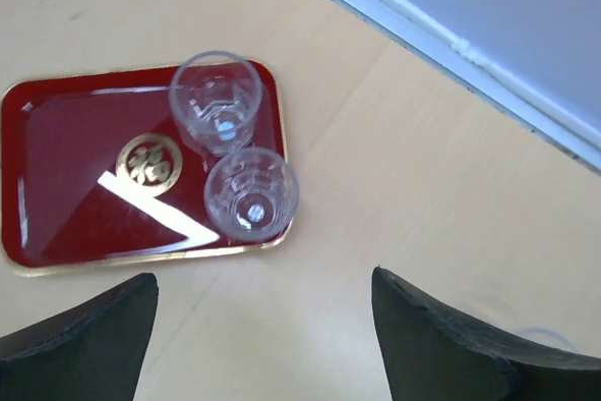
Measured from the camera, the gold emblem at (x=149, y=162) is 34.0 cm away.
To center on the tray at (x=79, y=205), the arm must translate left.
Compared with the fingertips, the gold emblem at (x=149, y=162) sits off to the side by 10.2 cm to the left.
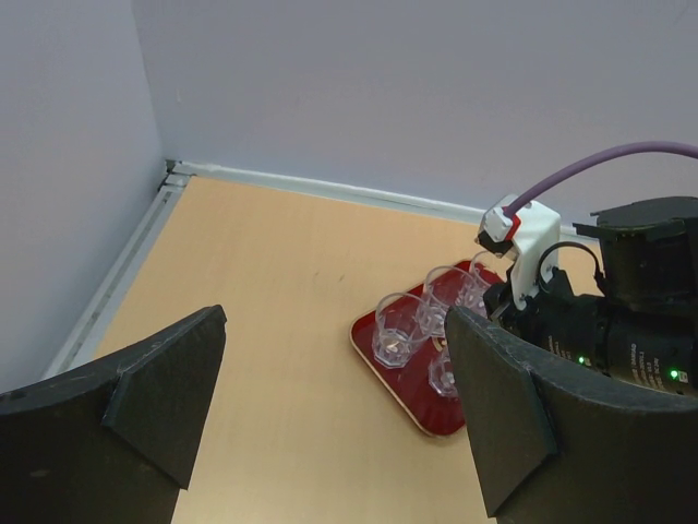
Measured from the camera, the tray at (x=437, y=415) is 45.3 cm away.
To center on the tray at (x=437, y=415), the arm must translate right.
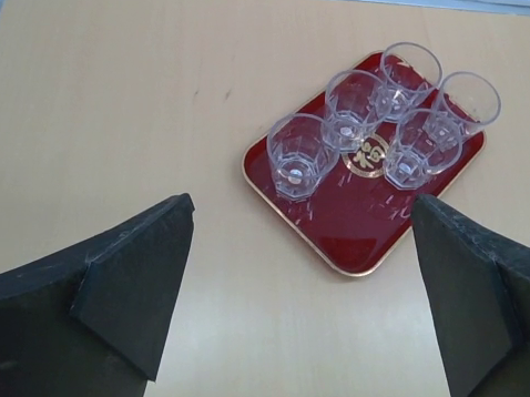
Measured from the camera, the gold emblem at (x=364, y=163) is 45.3 cm away.
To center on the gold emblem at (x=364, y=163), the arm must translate right.
